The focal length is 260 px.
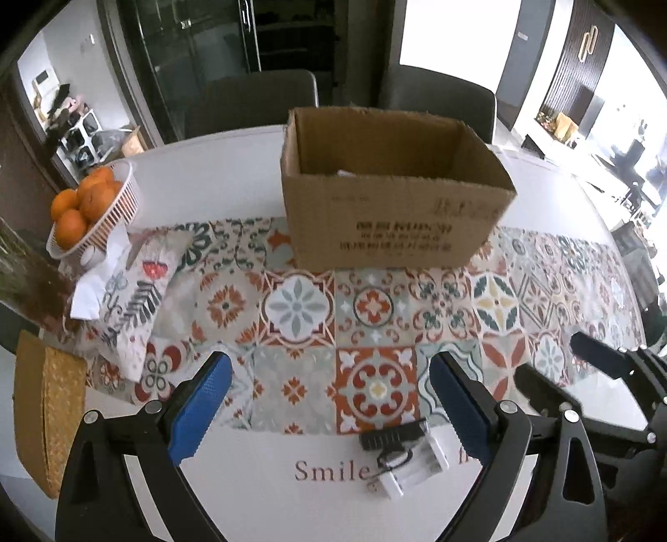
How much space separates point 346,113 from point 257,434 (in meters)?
0.392

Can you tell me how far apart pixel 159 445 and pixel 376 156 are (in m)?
0.376

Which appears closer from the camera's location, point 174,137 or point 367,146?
point 367,146

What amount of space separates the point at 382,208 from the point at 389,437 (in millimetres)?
223

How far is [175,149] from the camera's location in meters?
0.493

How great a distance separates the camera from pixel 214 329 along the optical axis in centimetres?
29.6

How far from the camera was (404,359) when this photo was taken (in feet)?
0.924

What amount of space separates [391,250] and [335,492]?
0.285 meters

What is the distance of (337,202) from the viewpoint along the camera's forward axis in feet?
0.716

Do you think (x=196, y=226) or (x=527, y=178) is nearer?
(x=196, y=226)

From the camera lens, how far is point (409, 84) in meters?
0.554

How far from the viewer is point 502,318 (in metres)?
0.302

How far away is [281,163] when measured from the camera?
20.4 centimetres

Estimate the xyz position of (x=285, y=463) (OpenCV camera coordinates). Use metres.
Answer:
(-0.050, 0.197, 0.228)

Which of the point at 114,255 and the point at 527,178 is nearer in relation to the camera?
the point at 114,255

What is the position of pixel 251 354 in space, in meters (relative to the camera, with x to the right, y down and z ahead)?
(-0.094, 0.084, 0.284)

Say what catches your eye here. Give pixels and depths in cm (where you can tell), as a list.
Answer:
- patterned pouch [134,300]: 25.5 cm
- patterned table runner [375,317]: 30.5 cm
- woven mat [46,413]
- open cardboard box [396,200]: 21.6 cm
- cable [400,459]

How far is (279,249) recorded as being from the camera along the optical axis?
0.349 meters
